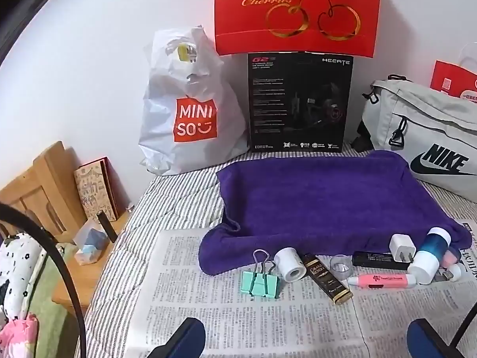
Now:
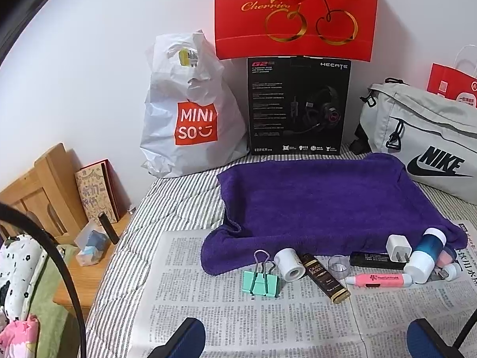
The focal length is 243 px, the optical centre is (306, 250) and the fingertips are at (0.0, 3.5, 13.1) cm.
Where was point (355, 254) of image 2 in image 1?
[357, 254]
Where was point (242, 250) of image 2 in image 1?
[240, 249]
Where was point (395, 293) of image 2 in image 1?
[399, 294]
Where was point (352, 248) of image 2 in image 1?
[355, 248]
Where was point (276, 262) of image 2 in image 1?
[276, 262]
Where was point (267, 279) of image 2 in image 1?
[267, 280]
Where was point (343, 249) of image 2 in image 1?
[345, 249]
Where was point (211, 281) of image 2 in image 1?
[209, 281]
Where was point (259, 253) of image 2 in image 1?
[259, 253]
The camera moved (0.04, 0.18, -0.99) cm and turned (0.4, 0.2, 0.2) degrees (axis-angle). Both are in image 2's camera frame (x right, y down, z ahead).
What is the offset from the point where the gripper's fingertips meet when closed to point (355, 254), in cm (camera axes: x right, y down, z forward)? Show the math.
In image 1: (357, 254)
Lens distortion: small
Without the rotation = (357, 254) rotated by (-0.4, -0.2, -0.2) degrees = (356, 256)
Shift in y = 256 - 254 = 2 px, too small to triangulate
Depth by eye: about 32.1 cm
Right of the camera = (x - centre x) * depth / focal length = (355 - 306) * 32.1 / 243 = 6.5 cm
Down from the camera = (y - centre y) * depth / focal length = (254 - 250) * 32.1 / 243 = 0.5 cm
Offset = (right, down, depth) - fingertips = (6.5, 0.5, 32.1) - (0.0, 3.5, 13.1) = (6.5, -3.0, 19.0) cm
Between the fingers? no
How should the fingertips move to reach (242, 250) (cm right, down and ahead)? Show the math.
In image 1: (240, 249)
Lens distortion: small
Without the rotation = (240, 249) rotated by (-0.4, -0.2, -0.2) degrees = (239, 251)
Shift in x = 239 - 242 = -3 px, too small to triangulate
Depth by eye: about 29.5 cm
Right of the camera: about -8.0 cm
Down from the camera: about -0.1 cm
Offset = (right, down, depth) - fingertips = (-8.0, -0.1, 29.5) - (0.0, 3.5, 13.1) = (-8.0, -3.6, 16.4) cm
Between the fingers? no
